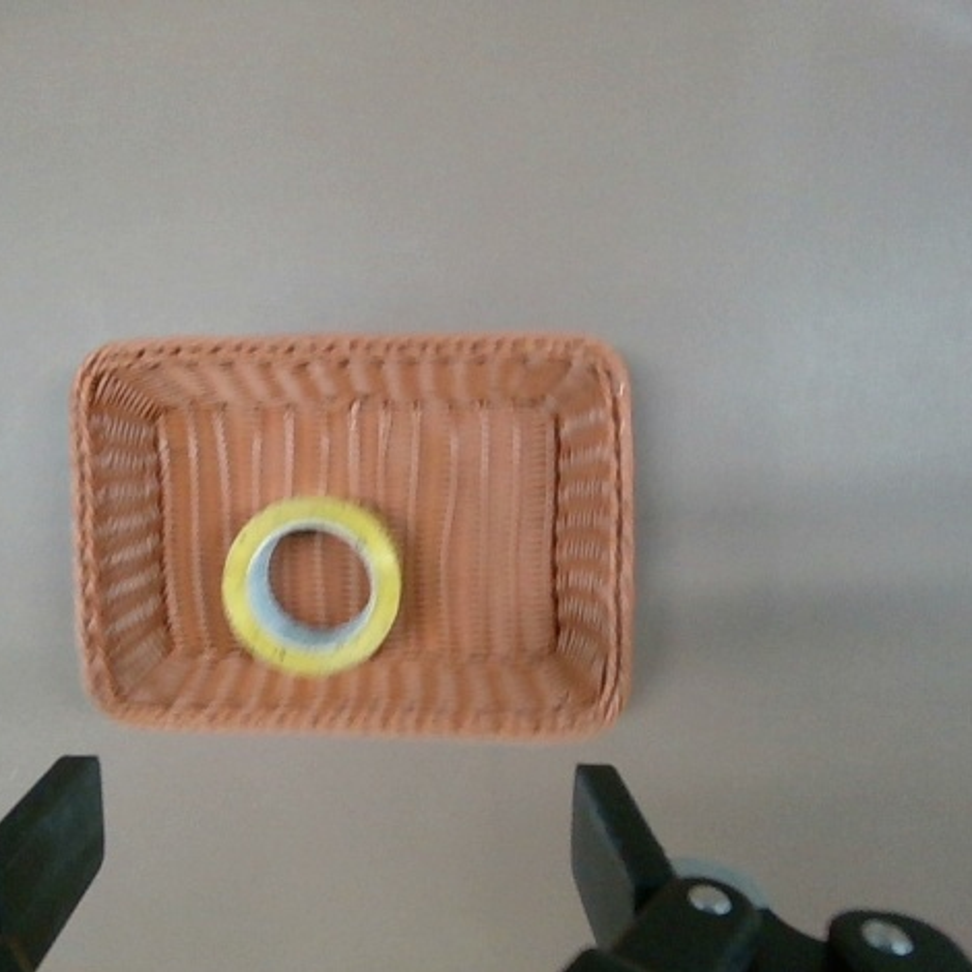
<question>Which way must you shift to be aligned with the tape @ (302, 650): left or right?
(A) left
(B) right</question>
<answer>A</answer>
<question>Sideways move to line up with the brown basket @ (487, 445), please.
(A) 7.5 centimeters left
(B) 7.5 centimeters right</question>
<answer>B</answer>
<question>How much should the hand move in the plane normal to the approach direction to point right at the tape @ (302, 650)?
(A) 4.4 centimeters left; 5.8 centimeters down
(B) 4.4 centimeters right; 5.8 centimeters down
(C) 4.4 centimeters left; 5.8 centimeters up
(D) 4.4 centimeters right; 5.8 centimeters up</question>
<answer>A</answer>
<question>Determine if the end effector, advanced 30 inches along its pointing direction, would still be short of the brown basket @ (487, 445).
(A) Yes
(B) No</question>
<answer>B</answer>
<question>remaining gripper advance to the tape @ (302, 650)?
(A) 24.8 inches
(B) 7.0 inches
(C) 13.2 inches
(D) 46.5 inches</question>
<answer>C</answer>
